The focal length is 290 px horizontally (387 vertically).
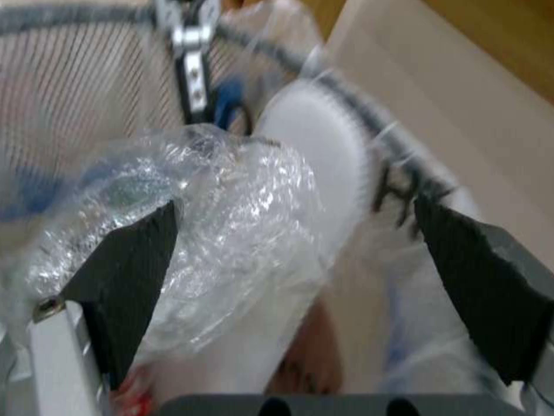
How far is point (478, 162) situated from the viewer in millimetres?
1105

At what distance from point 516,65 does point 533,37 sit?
9.9 cm

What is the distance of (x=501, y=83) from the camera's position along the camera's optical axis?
41.77 inches

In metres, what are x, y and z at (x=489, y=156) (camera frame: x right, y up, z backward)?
(0.808, 0.145, -1.080)

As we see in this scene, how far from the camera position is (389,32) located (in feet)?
4.491

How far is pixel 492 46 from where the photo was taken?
1.048 m

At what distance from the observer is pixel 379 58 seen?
4.615ft

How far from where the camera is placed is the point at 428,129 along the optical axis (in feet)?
4.075

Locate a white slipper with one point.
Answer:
[324, 161]

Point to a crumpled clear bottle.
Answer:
[201,231]

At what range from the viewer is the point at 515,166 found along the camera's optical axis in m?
1.023

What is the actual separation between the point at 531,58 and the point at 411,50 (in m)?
0.461

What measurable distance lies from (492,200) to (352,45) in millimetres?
872

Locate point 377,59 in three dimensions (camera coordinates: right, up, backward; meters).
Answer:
(0.495, 0.551, -1.414)

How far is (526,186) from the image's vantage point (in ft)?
3.276

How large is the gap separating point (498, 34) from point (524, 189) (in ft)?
1.371
